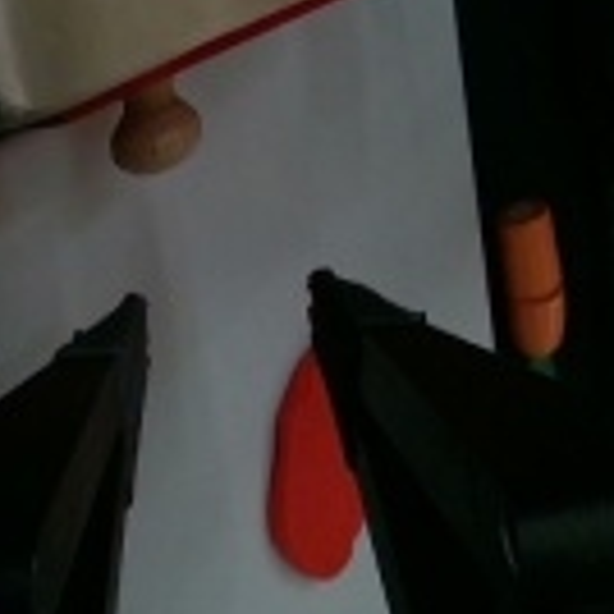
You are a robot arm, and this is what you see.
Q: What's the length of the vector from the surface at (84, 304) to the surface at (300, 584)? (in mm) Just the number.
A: 139
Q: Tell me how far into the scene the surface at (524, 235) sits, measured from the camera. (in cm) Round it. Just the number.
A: 46
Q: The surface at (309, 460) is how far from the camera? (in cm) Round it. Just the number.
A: 29
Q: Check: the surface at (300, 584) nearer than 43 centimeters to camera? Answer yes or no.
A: yes
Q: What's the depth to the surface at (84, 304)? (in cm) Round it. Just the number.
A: 20
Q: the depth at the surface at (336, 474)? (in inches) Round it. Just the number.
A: 12
